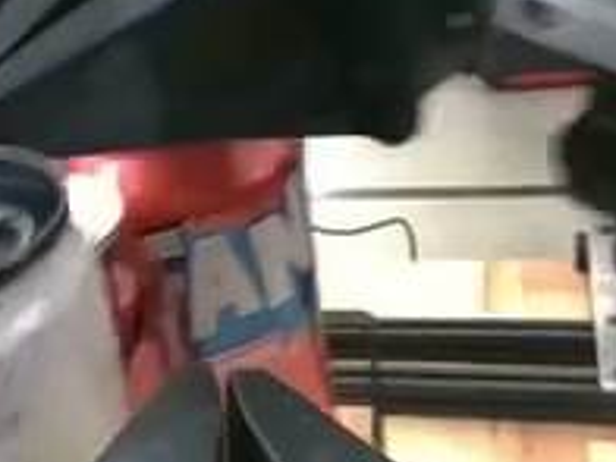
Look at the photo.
(1) What depth does the camera see point (532,297) at?
Solution: 66.9 cm.
(2) What depth does the camera see point (253,80) at?
Solution: 17.8 cm.
(3) What depth does the camera see point (388,385) at?
Solution: 59.3 cm.
(4) What depth does the camera see point (287,353) at?
Solution: 27.0 cm.
(5) What depth does the camera see point (231,174) at?
Solution: 24.3 cm.
(6) What depth does the camera see point (334,300) at?
Solution: 69.1 cm.
(7) From point (253,80), how far is point (388,385)?
Solution: 43.3 cm.
